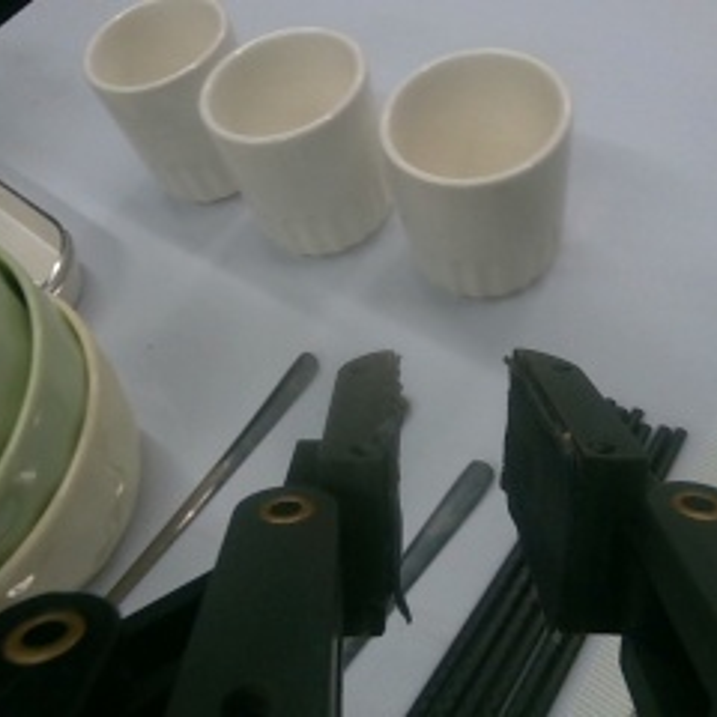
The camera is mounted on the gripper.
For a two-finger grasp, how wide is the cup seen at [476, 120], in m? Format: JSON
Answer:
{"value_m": 0.056}
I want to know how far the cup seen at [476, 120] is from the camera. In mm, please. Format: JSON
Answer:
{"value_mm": 240}
